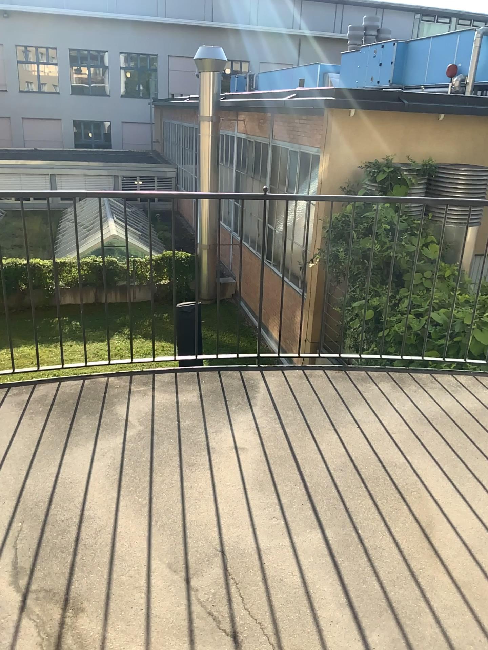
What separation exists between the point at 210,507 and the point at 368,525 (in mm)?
603

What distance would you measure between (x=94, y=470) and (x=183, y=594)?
2.44 ft

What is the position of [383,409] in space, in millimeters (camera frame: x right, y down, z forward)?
(731, 452, 2859)

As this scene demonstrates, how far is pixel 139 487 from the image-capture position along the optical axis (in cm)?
219

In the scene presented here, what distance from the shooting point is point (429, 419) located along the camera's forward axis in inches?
109

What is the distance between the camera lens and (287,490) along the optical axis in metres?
2.22

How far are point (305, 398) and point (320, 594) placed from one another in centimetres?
129

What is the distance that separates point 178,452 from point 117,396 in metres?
0.61

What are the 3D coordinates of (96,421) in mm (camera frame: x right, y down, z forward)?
(-717, 476, 2621)

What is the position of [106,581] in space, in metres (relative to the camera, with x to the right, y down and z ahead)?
(-0.45, 0.84, 1.76)

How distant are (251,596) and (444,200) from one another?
2334mm

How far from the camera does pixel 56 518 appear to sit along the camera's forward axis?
6.58ft

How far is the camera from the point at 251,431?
2615 mm

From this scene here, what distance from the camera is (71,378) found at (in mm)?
3021

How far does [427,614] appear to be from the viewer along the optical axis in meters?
1.69

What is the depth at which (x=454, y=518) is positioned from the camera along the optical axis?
211 centimetres

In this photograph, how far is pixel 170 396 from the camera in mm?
2912

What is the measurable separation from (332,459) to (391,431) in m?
0.40
